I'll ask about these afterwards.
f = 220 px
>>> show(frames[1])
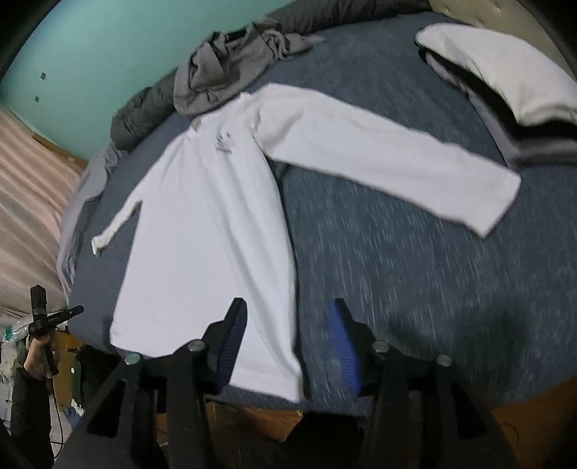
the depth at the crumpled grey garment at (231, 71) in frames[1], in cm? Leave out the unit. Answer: 60.2
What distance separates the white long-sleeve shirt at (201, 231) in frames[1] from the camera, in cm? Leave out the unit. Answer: 36.3
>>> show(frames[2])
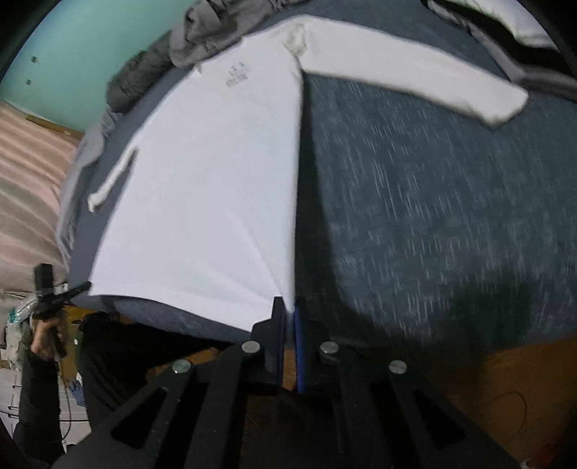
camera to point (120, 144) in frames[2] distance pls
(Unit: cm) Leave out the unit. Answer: 69.3
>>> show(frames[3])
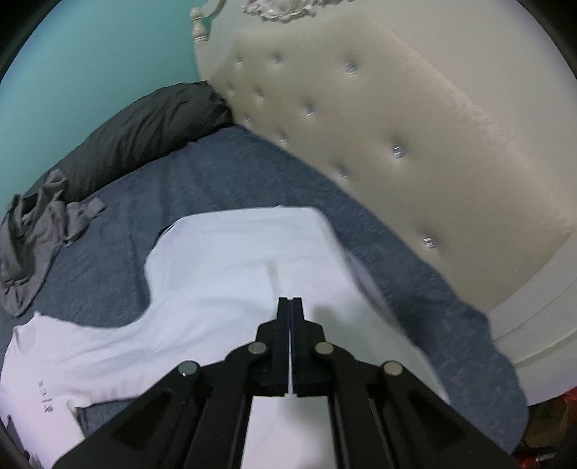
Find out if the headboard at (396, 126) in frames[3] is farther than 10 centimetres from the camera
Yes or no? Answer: Yes.
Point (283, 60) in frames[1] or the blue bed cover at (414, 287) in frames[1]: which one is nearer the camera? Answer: blue bed cover at (414, 287) in frames[1]
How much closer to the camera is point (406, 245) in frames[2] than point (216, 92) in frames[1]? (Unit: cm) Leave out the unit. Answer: 47.8
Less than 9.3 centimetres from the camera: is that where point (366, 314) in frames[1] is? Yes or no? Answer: No.
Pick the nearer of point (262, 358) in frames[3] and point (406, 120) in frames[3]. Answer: point (262, 358) in frames[3]
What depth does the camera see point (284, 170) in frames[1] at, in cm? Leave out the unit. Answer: 34.0
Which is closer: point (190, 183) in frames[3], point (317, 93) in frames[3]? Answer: point (317, 93) in frames[3]
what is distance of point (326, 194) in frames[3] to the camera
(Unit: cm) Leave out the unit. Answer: 39.7
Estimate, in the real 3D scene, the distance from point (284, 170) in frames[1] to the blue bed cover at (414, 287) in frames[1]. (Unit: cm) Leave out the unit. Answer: 26.0
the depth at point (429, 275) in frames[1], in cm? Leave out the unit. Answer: 17.2
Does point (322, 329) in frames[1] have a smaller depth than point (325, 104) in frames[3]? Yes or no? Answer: Yes.
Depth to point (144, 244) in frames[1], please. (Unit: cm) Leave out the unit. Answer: 46.0
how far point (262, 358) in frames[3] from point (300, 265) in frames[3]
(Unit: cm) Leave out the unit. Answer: 13.5
